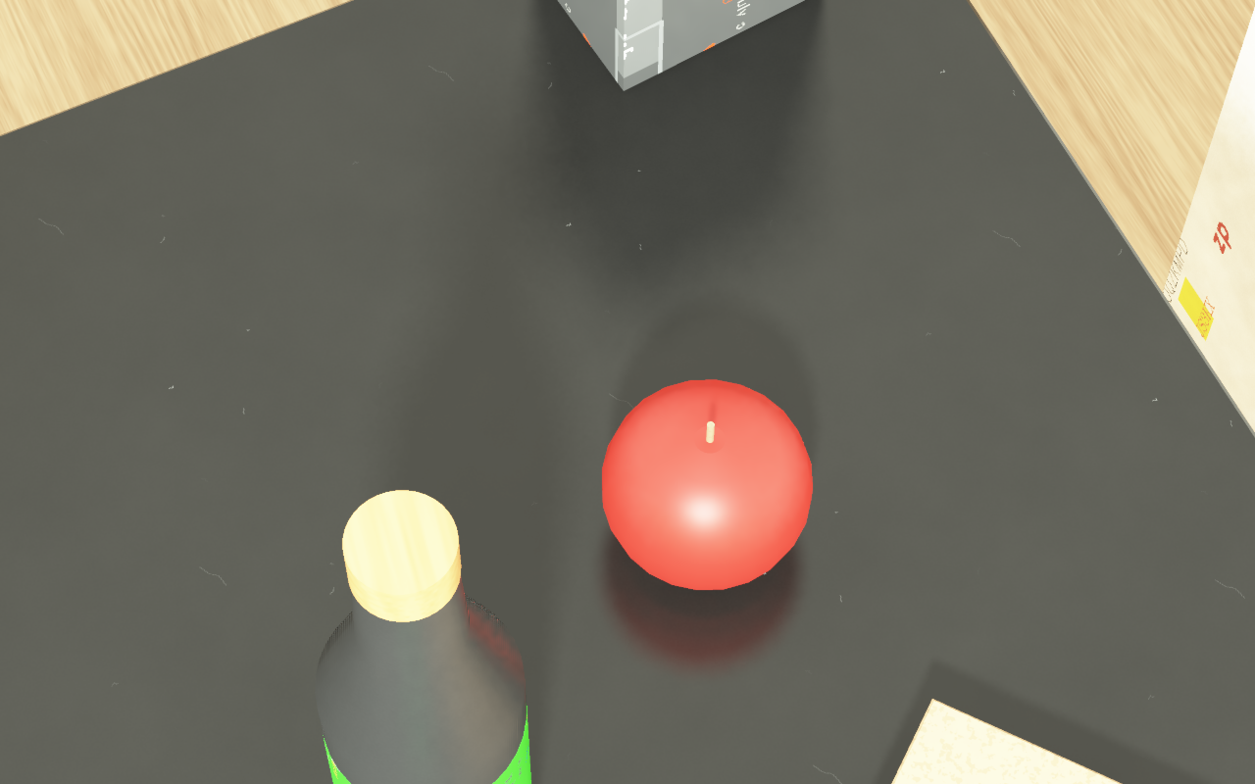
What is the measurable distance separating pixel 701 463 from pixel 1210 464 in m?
0.19

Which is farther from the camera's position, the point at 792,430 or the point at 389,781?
the point at 792,430

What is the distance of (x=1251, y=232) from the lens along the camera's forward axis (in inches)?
63.98

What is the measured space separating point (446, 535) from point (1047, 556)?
318mm

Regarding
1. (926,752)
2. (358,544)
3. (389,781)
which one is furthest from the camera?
(926,752)

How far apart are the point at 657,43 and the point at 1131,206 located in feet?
3.44

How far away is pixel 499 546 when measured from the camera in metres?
1.03

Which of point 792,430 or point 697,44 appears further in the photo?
point 697,44

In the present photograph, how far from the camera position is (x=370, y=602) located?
2.560 feet

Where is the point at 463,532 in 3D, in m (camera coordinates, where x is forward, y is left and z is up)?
(1.035, 0.057, -0.048)

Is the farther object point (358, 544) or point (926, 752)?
point (926, 752)

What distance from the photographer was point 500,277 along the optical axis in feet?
3.56

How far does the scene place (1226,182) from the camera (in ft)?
5.35

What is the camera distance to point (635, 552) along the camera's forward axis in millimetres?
995

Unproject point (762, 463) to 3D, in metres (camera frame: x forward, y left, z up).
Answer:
(0.980, -0.044, -0.023)

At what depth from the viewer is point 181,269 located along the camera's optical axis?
3.560ft

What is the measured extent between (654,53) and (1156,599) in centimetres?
27.4

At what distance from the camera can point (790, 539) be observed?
99.5 centimetres

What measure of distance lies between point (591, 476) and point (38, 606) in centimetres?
19.4

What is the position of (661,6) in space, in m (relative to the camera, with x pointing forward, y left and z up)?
(1.089, -0.012, 0.140)

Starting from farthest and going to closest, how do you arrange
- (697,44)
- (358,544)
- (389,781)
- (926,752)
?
(697,44) > (926,752) > (389,781) > (358,544)

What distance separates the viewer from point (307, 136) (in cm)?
111.2

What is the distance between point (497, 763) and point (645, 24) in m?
0.34
